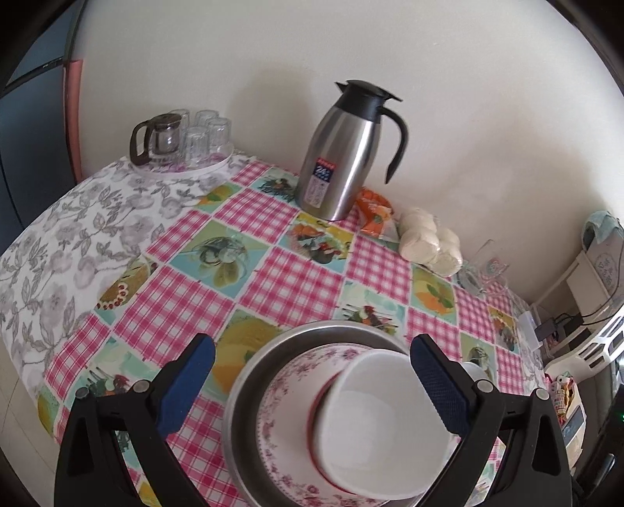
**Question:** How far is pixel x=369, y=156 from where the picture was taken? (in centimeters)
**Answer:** I'd estimate 39.2 cm.

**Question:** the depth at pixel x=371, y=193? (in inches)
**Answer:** Approximately 19.9 in.

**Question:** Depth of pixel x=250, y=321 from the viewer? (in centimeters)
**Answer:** Looks like 28.8 cm.

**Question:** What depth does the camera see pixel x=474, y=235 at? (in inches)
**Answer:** The depth is 21.4 in.

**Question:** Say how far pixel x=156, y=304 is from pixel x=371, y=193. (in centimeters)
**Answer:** ~46.5 cm

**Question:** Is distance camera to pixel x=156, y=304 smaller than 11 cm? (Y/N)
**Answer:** N

